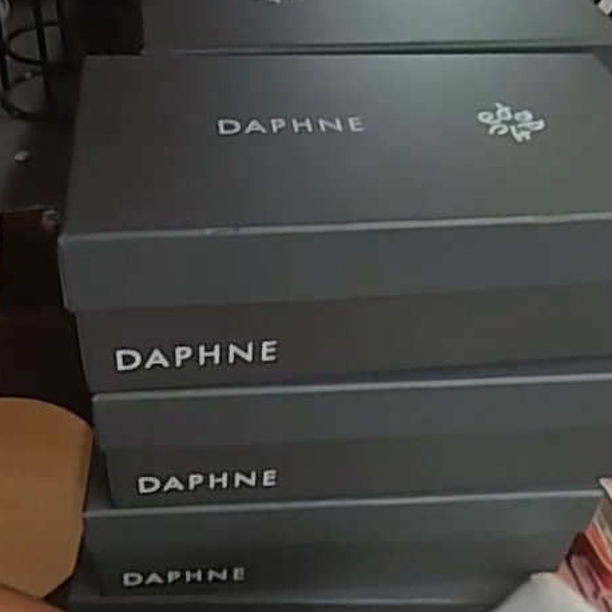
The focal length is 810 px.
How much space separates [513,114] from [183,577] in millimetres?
334

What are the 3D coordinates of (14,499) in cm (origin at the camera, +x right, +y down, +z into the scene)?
(-32.8, 21.6, 93.2)

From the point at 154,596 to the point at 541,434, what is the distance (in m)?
0.26

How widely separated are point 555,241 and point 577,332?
6.5cm

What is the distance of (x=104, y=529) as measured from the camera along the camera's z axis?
1.524 ft

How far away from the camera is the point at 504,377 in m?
0.41

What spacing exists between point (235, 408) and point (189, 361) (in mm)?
39

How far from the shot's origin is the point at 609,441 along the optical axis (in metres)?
0.46

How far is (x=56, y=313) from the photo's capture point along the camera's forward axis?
135.6 centimetres

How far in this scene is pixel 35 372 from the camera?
1.46 m

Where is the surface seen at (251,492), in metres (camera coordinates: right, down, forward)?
(-0.030, 0.102, 0.452)

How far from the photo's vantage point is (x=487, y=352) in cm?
40.7

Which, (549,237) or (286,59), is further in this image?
(286,59)

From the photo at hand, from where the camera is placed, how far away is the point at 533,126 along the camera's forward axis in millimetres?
407

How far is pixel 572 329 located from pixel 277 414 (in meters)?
0.15

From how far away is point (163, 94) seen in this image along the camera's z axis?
0.45 m

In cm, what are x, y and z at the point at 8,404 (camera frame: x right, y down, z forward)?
(-34.6, 11.3, 95.8)

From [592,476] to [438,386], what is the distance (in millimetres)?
131

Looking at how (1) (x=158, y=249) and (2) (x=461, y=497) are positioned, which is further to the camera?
(2) (x=461, y=497)

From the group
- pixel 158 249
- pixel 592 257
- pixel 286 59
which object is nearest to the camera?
pixel 158 249

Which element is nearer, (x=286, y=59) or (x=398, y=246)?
(x=398, y=246)

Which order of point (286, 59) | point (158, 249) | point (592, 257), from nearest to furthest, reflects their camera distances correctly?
point (158, 249) < point (592, 257) < point (286, 59)

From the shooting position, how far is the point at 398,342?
0.39m
